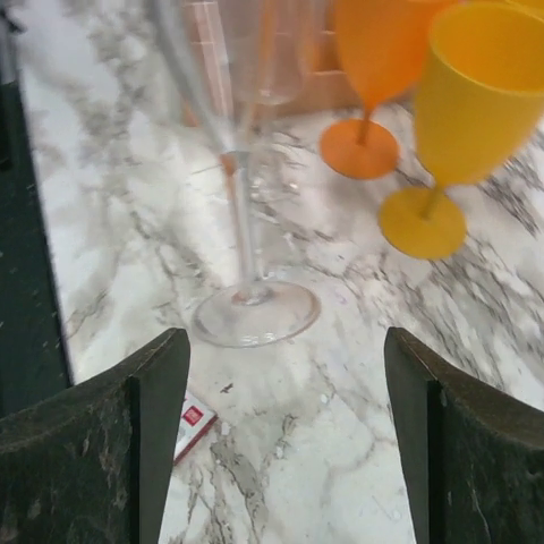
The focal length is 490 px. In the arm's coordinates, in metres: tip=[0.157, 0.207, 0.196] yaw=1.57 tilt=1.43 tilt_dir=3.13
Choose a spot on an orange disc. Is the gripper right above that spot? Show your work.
Orange disc: at (365, 161)
Spot straight below the gripper: (274, 464)
Error right in the image: about 0.074 m
Error up in the image: about 0.259 m
Image right, in the arm's axes = (cos(yaw), sin(yaw)) = (cos(1.57), sin(1.57)) = (0.001, 1.000)
Image up, in the arm's axes = (-sin(yaw), cos(yaw)) = (-1.000, 0.001)
Move = error right * image right + error up * image up = 0.074 * (0.001, 1.000) + 0.259 * (-1.000, 0.001) = (-0.259, 0.074) m
Goal = tip + move = (0.157, 0.207) + (-0.259, 0.074) = (-0.102, 0.281) m
Length of the move = sqrt((-0.259)^2 + 0.074^2) = 0.269 m
Lined up (within 0.02 m)? 0.269 >= 0.02, so no
